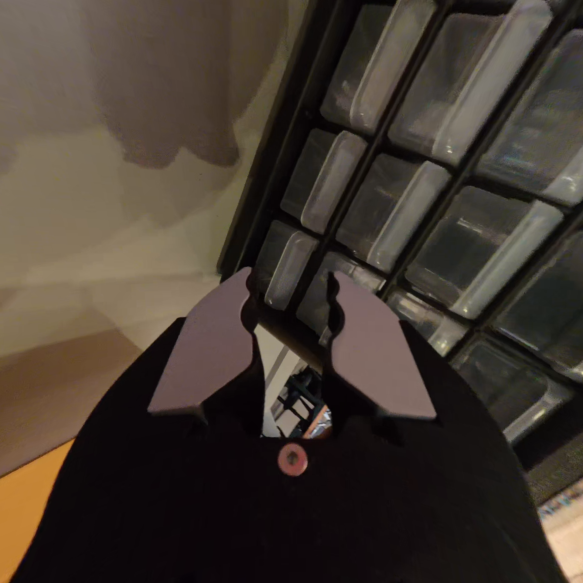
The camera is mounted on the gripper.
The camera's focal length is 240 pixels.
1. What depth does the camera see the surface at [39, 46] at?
around 0.071 m
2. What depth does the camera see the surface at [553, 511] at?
around 2.375 m
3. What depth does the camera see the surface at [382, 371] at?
around 0.072 m
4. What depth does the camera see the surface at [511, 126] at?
around 0.105 m
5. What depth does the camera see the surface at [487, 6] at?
around 0.104 m
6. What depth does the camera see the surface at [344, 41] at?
around 0.134 m
